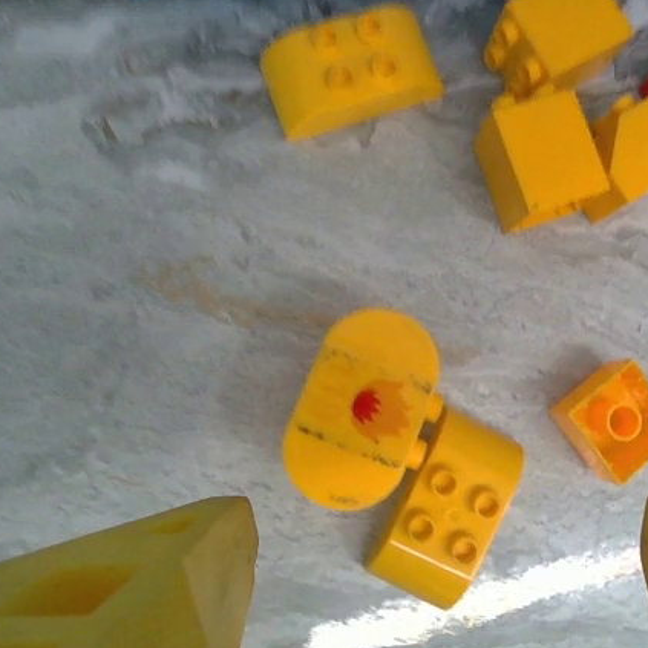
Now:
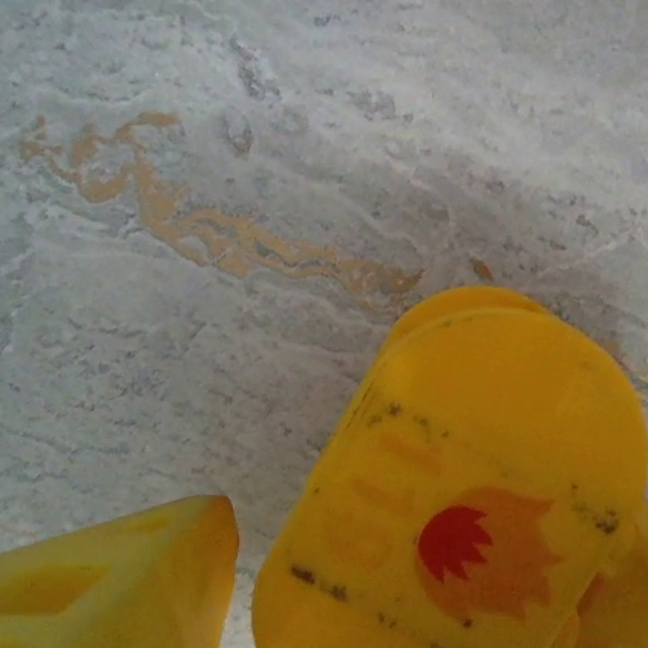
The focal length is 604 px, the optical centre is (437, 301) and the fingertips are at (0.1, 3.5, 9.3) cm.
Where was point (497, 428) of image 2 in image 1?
[377, 355]
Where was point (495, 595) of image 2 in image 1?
[386, 426]
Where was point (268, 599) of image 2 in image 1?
[289, 444]
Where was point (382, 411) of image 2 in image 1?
[329, 353]
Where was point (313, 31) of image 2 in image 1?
[274, 213]
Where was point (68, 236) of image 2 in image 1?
[159, 320]
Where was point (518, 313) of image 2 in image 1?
[382, 311]
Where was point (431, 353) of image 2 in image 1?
[347, 329]
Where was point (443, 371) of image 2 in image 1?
[352, 335]
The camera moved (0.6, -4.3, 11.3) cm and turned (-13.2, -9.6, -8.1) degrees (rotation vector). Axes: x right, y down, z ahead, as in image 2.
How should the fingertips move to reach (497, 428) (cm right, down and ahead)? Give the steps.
In image 1: (377, 355)
Lens distortion: small
Without the rotation = (377, 355) rotated by (13.2, 9.6, 8.1) degrees = (481, 213)
Parallax in y = 213 - 428 = -215 px
Pixels from centre = 213 - 301 = -88 px
Depth = (focal length * move down - pixels from centre * move ahead) / parallax = (604 * (-4.3) - (-88) * 11.3) / (-215) = (-2597.2 - (-994.4)) / (-215) = -1602.8 / (-215) = 7.5 cm
Right of the camera = (x - centre x) * depth / focal length = (497 - 437) * 7.5 / 604 = 0.7 cm
Down from the camera = (y - centre y) * depth / focal length = (428 - 301) * 7.5 / 604 = 1.6 cm
Offset = (right, down, depth) - fingertips = (0.7, 1.6, 7.5) - (0.1, 3.5, 9.3) = (0.6, -1.9, -1.8) cm
Between the fingers? no
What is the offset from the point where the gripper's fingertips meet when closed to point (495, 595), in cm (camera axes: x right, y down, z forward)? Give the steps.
In image 1: (386, 426)
Lens distortion: small
Without the rotation = (386, 426) rotated by (13.2, 9.6, 8.1) degrees = (481, 284)
Parallax in y = 284 - 595 = -311 px
Pixels from centre = 284 - 301 = -17 px
Depth = (focal length * move down - pixels from centre * move ahead) / parallax = (604 * (-4.3) - (-17) * 11.3) / (-311) = (-2597.2 - (-192.1)) / (-311) = -2405.1 / (-311) = 7.7 cm
Right of the camera = (x - centre x) * depth / focal length = (495 - 437) * 7.7 / 604 = 0.7 cm
Down from the camera = (y - centre y) * depth / focal length = (595 - 301) * 7.7 / 604 = 3.7 cm
Offset = (right, down, depth) - fingertips = (0.7, 3.7, 7.7) - (0.1, 3.5, 9.3) = (0.6, 0.2, -1.6) cm
Between the fingers? yes
